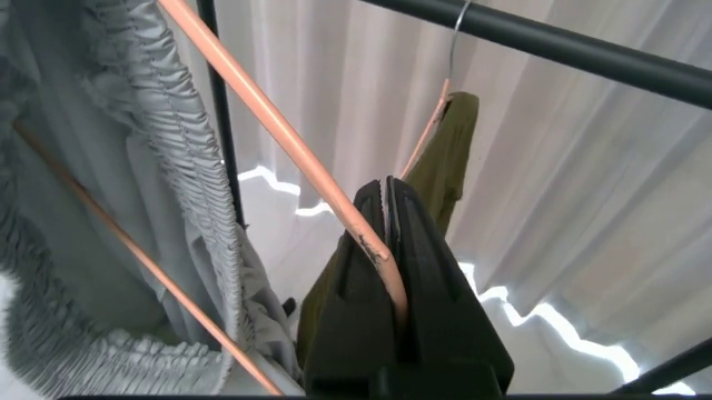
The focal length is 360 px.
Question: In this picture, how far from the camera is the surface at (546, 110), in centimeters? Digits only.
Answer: 91.0

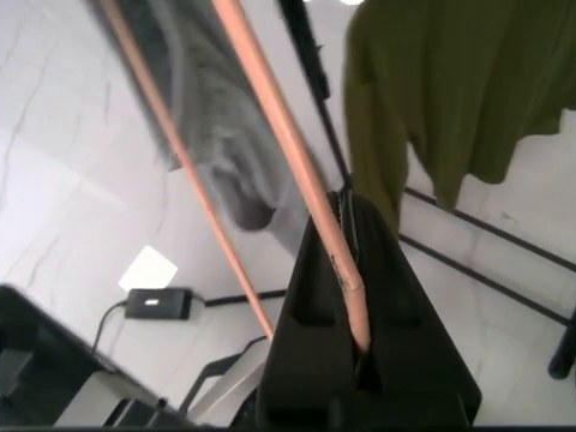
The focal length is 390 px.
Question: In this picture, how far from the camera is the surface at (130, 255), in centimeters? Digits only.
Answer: 138.5

